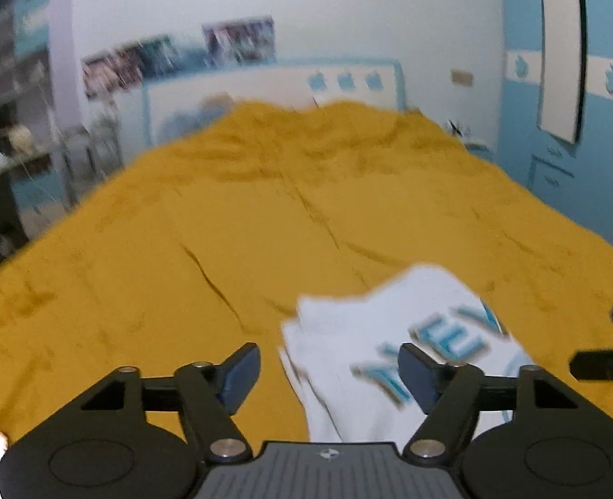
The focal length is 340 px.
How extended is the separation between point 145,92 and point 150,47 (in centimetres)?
30.3

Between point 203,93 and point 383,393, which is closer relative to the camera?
point 383,393

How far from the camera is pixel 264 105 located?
1.553 meters

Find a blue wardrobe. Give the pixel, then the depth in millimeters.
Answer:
[577,146], 1304 millimeters

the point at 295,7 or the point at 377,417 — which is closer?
the point at 377,417

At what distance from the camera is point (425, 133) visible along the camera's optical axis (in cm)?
145.0

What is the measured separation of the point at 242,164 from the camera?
1.227 meters

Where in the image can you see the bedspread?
(190, 237)

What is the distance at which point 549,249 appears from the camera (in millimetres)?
542

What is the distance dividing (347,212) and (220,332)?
0.429 metres

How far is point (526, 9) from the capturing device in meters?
1.363

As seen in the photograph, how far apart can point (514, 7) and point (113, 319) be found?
2565 mm

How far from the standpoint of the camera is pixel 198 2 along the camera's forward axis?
156.9 cm

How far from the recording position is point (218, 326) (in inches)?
17.11

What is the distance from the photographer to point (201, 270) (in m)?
0.570

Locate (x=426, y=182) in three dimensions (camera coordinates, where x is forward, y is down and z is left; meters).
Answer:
(0.907, -0.194, -0.338)

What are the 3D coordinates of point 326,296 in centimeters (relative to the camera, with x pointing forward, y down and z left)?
(48.5, 6.8, -2.9)

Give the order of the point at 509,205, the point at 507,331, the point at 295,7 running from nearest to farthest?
the point at 507,331
the point at 509,205
the point at 295,7

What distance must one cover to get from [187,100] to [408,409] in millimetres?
2029
